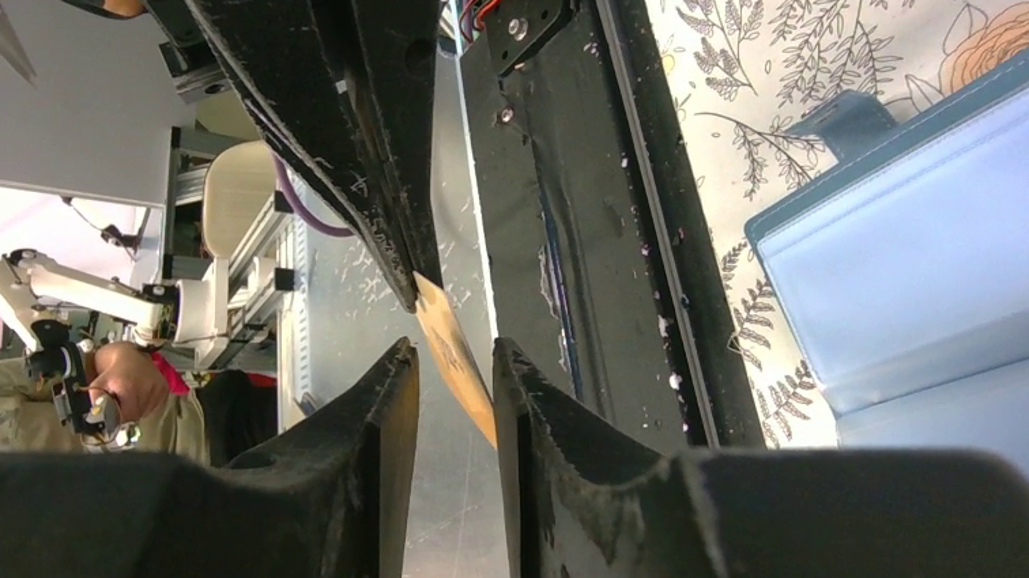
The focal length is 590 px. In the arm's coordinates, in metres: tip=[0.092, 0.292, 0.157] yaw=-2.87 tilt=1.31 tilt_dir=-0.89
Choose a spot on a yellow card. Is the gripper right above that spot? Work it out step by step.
Yellow card: pixel (451, 346)
Where the gripper would land: (778, 362)
Gap right in the image ≈ -0.020 m
Gap up in the image ≈ 0.002 m
Image right, in the arm's axes = (cos(yaw), sin(yaw)) = (cos(-2.87), sin(-2.87)) = (-0.963, -0.268)
Image up, in the arm's axes = (-sin(yaw), cos(yaw)) = (0.268, -0.963)
Move = gap right * image right + gap up * image up = -0.020 * (-0.963, -0.268) + 0.002 * (0.268, -0.963) = (0.020, 0.003) m
New position = tip + move = (0.092, 0.292) + (0.020, 0.003) = (0.112, 0.295) m
Distance to move = sqrt(0.020^2 + 0.003^2) = 0.02022 m
Lined up (within 0.02 m)? 0.02022 >= 0.02, so no
